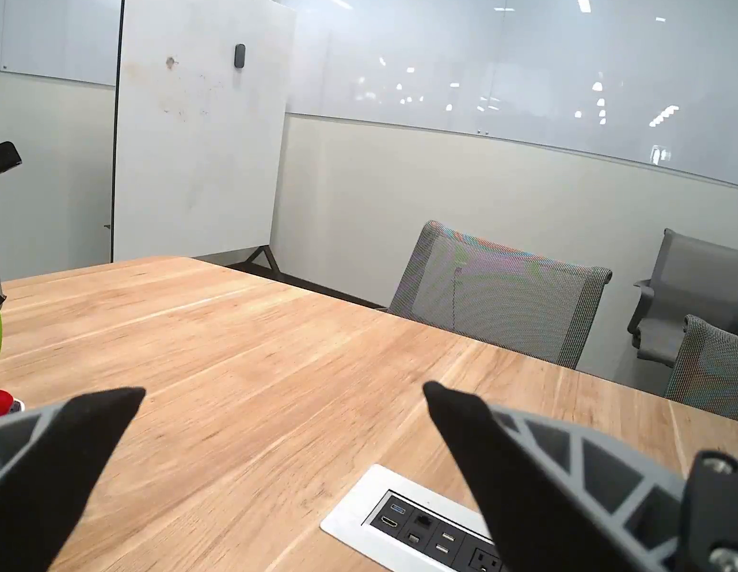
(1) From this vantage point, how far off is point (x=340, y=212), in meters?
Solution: 2.97
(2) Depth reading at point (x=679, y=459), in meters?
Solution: 0.64
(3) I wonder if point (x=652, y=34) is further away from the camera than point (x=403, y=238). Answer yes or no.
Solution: No.
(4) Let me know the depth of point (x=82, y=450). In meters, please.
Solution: 0.08
